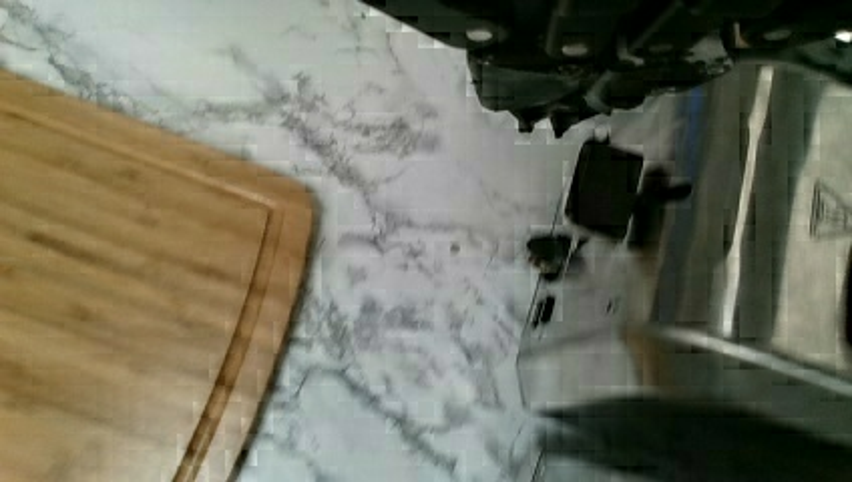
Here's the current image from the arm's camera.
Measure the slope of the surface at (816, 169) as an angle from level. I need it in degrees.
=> 12
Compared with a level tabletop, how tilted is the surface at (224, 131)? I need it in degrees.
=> 0
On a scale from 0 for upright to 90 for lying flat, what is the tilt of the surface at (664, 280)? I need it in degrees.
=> 32
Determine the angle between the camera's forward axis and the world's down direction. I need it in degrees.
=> 17
